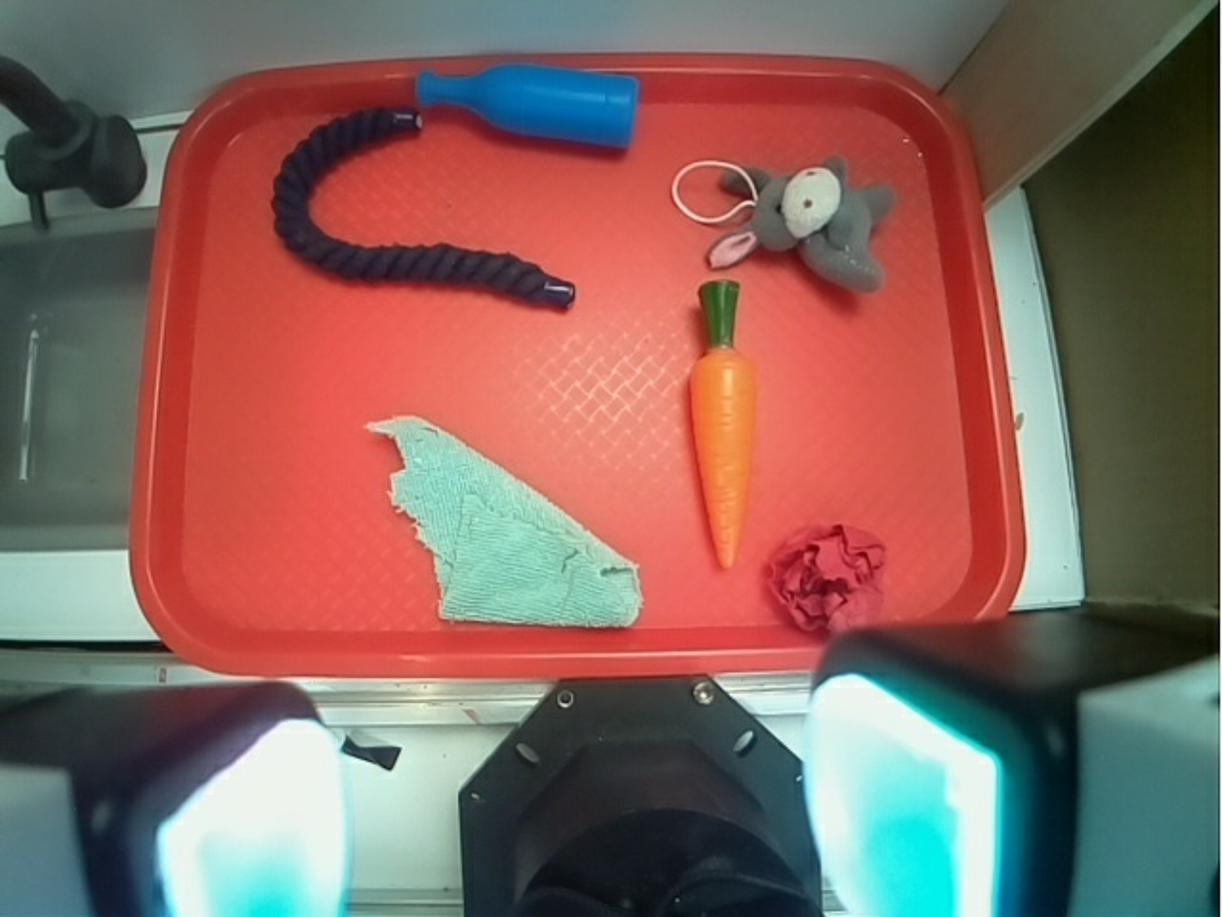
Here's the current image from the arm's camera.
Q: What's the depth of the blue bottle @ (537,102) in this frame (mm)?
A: 293 millimeters.
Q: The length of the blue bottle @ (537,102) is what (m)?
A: 0.11 meters.
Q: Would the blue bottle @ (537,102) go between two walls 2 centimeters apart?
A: No.
